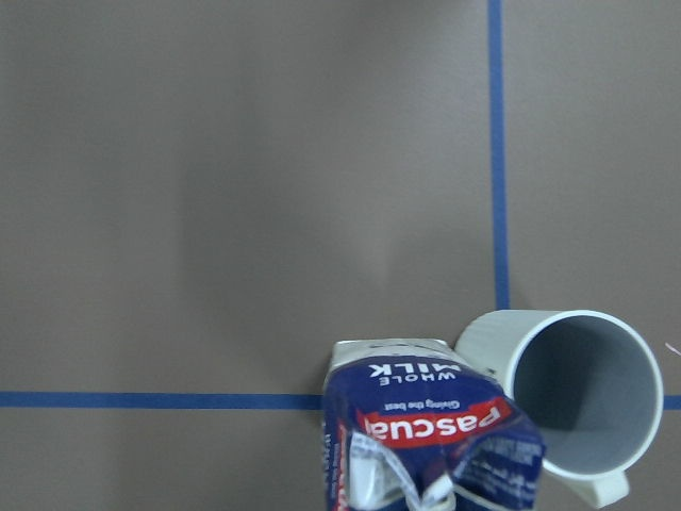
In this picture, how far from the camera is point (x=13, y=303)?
roughly 324 mm
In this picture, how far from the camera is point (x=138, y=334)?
roughly 327 mm
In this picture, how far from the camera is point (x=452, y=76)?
roughly 353 mm
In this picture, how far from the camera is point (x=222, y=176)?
roughly 337 mm
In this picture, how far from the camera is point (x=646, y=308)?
roughly 351 mm
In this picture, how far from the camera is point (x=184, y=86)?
roughly 340 mm
